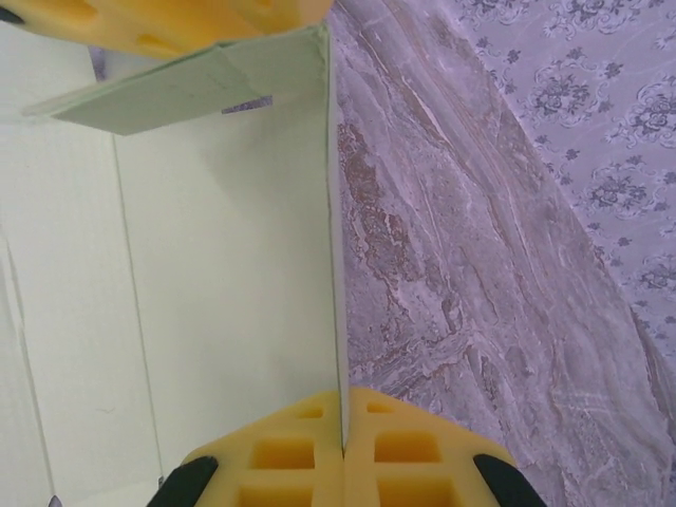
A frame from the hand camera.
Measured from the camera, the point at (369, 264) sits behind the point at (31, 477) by 11.2 cm.
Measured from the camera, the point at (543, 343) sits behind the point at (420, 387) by 8.1 cm.
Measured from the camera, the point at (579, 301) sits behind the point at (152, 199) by 22.6 cm.
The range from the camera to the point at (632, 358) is 43.4 cm.
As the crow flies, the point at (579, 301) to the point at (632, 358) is 10.5 cm.
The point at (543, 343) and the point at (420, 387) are 14.7 cm apart.
